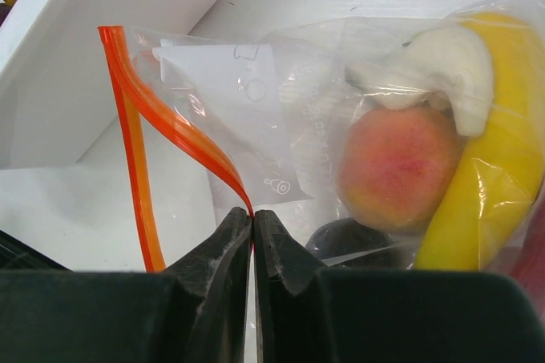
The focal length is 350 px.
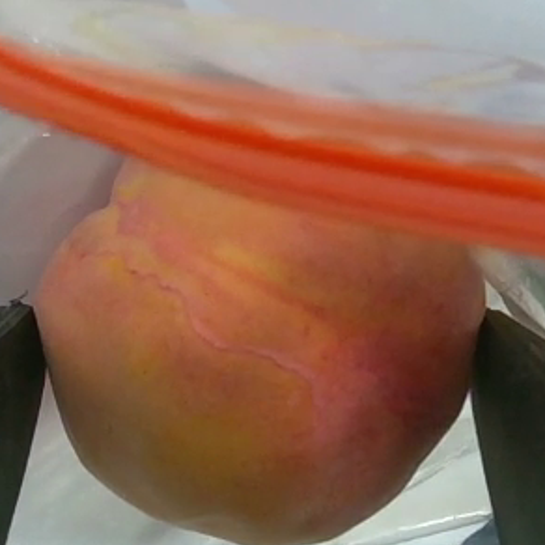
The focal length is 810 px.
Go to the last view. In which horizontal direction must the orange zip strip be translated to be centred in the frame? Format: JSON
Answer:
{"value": "left"}
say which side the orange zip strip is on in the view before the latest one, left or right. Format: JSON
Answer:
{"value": "left"}
